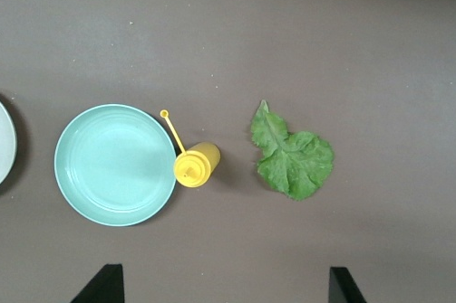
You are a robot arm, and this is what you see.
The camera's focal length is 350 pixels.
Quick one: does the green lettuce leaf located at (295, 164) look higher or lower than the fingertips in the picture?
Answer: higher
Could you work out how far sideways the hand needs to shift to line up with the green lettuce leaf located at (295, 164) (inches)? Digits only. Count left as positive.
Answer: -3.4
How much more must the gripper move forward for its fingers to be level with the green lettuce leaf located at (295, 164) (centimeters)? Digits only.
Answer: 40.9
